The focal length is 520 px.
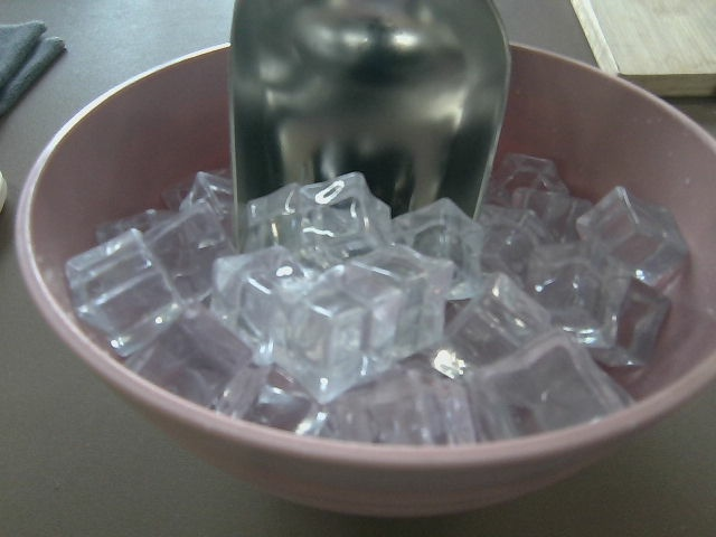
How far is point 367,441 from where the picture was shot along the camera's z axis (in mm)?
130

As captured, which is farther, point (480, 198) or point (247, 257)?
point (480, 198)

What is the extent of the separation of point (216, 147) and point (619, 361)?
0.562ft

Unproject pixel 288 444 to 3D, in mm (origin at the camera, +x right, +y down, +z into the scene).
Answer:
(-13, 32, 96)

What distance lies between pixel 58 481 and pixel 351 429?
148mm

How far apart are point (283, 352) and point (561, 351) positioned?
75 mm

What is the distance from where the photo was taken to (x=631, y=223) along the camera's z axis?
171 millimetres

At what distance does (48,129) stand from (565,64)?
319 mm

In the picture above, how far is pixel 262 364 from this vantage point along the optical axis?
0.469 feet

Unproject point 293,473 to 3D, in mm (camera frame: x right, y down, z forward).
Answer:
(-13, 42, 108)

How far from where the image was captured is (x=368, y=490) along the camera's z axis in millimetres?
111

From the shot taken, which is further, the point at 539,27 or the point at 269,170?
the point at 539,27

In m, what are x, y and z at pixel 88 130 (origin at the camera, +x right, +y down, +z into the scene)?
(-0.089, -0.047, 0.171)

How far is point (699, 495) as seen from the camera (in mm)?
190

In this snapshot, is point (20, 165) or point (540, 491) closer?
point (540, 491)

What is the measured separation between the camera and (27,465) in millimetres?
212

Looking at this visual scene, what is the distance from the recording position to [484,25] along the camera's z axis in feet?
0.607

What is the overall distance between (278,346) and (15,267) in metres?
0.207

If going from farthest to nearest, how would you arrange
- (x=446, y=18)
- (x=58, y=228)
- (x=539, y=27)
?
(x=539, y=27)
(x=446, y=18)
(x=58, y=228)

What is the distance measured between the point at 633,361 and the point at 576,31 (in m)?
0.297

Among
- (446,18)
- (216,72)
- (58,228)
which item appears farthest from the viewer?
(216,72)

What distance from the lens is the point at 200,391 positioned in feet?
0.471

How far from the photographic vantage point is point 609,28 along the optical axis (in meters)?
0.342
